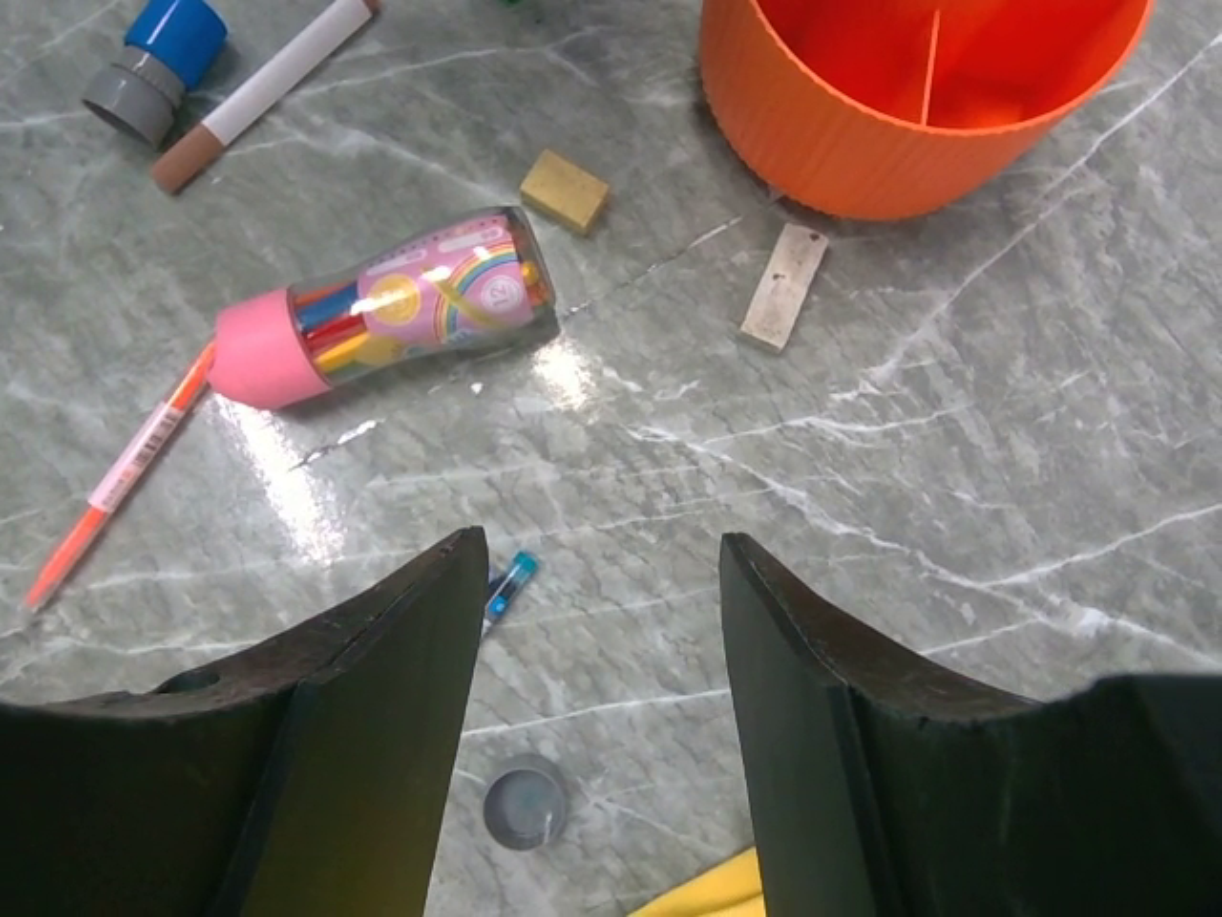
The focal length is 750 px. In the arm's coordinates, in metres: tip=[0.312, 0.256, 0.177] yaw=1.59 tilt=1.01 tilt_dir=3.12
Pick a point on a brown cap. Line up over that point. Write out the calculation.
Brown cap: pixel (201, 148)
Going straight down, the gripper lands at: (588, 551)
Error right in the image ~ -0.164 m
Error up in the image ~ 0.166 m
Image right, in the arm's axes = (cos(yaw), sin(yaw)) = (cos(1.59), sin(1.59)) = (-0.019, 1.000)
Image up, in the arm's axes = (-sin(yaw), cos(yaw)) = (-1.000, -0.019)
Move = error right * image right + error up * image up = -0.164 * (-0.019, 1.000) + 0.166 * (-1.000, -0.019) = (-0.163, -0.167) m
New position = tip + move = (0.312, 0.256) + (-0.163, -0.167) = (0.149, 0.089) m
Distance to move = sqrt((-0.163)**2 + (-0.167)**2) = 0.233 m
Lined up to begin with (within 0.02 m)? 0.233 >= 0.02, so no
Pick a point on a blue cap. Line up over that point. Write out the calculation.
Blue cap: pixel (180, 33)
Going straight down, the gripper lands at: (588, 551)
Error right in the image ~ -0.167 m
Error up in the image ~ 0.205 m
Image right, in the arm's axes = (cos(yaw), sin(yaw)) = (cos(1.59), sin(1.59)) = (-0.019, 1.000)
Image up, in the arm's axes = (-sin(yaw), cos(yaw)) = (-1.000, -0.019)
Move = error right * image right + error up * image up = -0.167 * (-0.019, 1.000) + 0.205 * (-1.000, -0.019) = (-0.202, -0.171) m
New position = tip + move = (0.312, 0.256) + (-0.202, -0.171) = (0.110, 0.085) m
Distance to move = sqrt((-0.202)**2 + (-0.171)**2) = 0.265 m
Lined up to begin with (within 0.02 m)? 0.265 >= 0.02, so no
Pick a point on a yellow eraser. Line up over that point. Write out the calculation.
Yellow eraser: pixel (558, 186)
Going straight down, the gripper lands at: (588, 551)
Error right in the image ~ -0.015 m
Error up in the image ~ 0.152 m
Image right, in the arm's axes = (cos(yaw), sin(yaw)) = (cos(1.59), sin(1.59)) = (-0.019, 1.000)
Image up, in the arm's axes = (-sin(yaw), cos(yaw)) = (-1.000, -0.019)
Move = error right * image right + error up * image up = -0.015 * (-0.019, 1.000) + 0.152 * (-1.000, -0.019) = (-0.152, -0.018) m
New position = tip + move = (0.312, 0.256) + (-0.152, -0.018) = (0.160, 0.238) m
Distance to move = sqrt((-0.152)**2 + (-0.018)**2) = 0.153 m
Lined up to begin with (within 0.02 m)? 0.153 >= 0.02, so no
